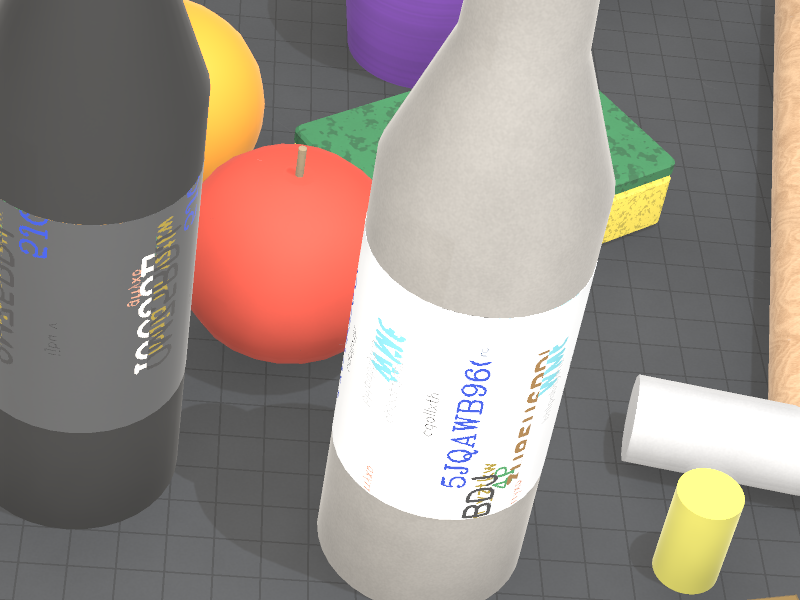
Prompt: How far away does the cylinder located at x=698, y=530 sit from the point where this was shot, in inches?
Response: 23.3 inches

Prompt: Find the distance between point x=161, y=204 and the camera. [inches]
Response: 20.7 inches

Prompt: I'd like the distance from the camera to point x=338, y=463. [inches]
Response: 22.7 inches

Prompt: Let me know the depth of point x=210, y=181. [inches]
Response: 25.0 inches

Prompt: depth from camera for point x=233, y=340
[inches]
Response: 24.9 inches

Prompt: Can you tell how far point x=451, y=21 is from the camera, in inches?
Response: 29.3 inches

